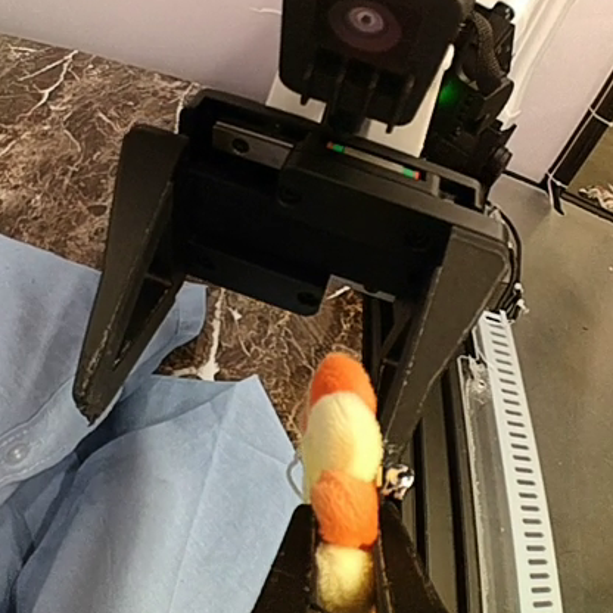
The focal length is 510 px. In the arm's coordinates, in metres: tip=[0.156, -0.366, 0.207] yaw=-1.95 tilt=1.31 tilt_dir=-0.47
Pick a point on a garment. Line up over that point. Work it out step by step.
Garment: at (0, 478)
Spot straight below the gripper: (333, 529)
Error right in the picture: about -0.101 m
Error up in the picture: about 0.030 m
Picture right, in the arm's axes = (cos(yaw), sin(yaw)) = (cos(-1.95), sin(-1.95)) = (-0.370, -0.929)
Picture up, in the arm's axes = (-sin(yaw), cos(yaw)) = (0.929, -0.370)
Move = error right * picture right + error up * picture up = -0.101 * (-0.370, -0.929) + 0.030 * (0.929, -0.370) = (0.065, 0.083) m
New position = tip + move = (0.156, -0.366) + (0.065, 0.083) = (0.221, -0.283) m
Distance to move = sqrt(0.065^2 + 0.083^2) = 0.105 m
Lined up already (within 0.02 m)? 0.105 >= 0.02, so no
